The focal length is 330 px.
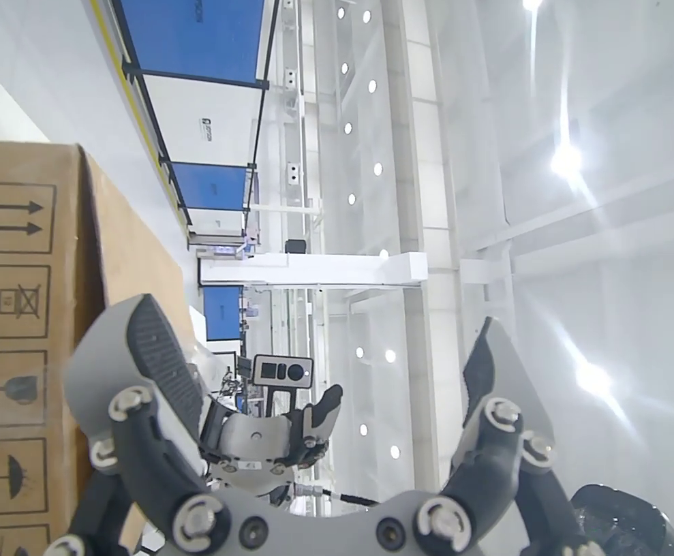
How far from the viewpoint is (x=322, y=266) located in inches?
313.08

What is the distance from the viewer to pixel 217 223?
20.636 feet

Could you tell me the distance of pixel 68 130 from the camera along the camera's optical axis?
172.0 cm

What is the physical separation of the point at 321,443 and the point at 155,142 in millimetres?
4395

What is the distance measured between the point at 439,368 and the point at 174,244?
6030 mm

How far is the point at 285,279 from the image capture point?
7.619 metres

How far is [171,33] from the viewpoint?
236.6cm

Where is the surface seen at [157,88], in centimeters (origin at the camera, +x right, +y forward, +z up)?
(-158.9, 286.6, 168.6)

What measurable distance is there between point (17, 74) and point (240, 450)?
6.155 ft

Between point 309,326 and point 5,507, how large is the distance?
9137 mm

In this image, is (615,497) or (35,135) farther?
(615,497)

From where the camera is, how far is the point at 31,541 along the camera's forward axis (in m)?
0.120

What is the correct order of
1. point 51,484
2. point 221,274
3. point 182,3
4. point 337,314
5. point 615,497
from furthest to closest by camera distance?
point 337,314 → point 221,274 → point 182,3 → point 615,497 → point 51,484

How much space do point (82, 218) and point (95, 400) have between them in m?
0.113

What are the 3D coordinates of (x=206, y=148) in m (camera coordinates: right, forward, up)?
(-1.534, 3.834, 1.519)

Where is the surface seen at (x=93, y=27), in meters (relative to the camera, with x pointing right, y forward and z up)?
(-1.528, 1.970, 1.581)

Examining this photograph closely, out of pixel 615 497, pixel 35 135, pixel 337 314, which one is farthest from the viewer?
pixel 337 314

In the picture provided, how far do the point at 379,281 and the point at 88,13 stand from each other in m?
7.301

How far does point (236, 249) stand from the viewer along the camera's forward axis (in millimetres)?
7520

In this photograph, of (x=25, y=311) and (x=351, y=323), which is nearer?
(x=25, y=311)

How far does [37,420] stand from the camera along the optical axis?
0.126m

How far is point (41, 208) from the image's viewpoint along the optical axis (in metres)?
0.137

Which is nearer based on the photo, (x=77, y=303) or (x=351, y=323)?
(x=77, y=303)
